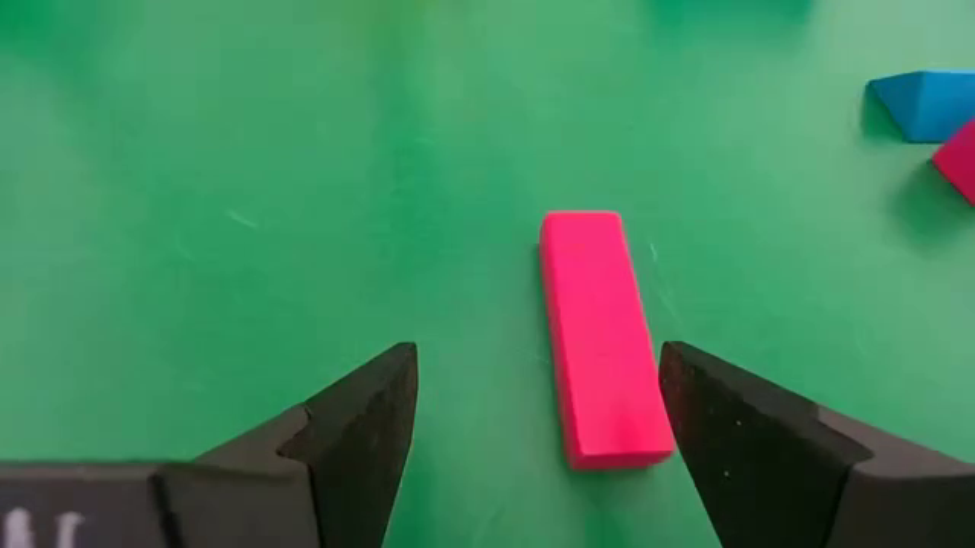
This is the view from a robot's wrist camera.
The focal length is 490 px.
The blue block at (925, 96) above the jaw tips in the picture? Yes
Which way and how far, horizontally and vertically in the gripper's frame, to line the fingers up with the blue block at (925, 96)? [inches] Right 6.8 in; up 2.2 in
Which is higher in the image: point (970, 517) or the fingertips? The fingertips
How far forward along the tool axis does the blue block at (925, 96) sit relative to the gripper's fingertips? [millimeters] ~123 mm
